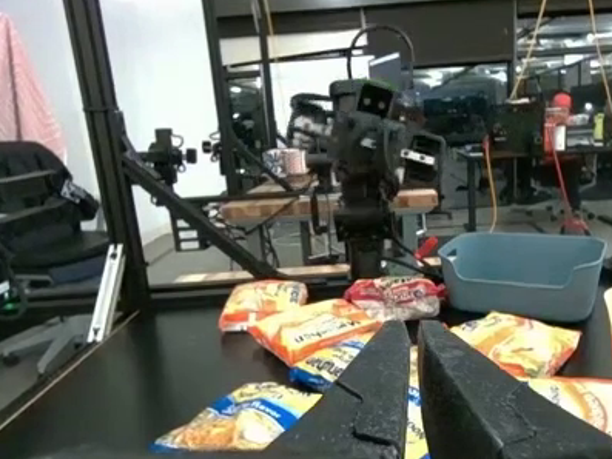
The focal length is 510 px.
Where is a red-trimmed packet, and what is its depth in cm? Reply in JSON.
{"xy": [398, 298], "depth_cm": 63.1}
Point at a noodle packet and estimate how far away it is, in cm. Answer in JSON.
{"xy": [241, 424], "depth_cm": 35.1}
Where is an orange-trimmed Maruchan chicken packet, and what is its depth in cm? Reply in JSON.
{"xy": [299, 331], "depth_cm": 52.9}
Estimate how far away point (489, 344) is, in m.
0.478
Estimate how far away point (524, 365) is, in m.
0.450
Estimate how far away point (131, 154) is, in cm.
70.3
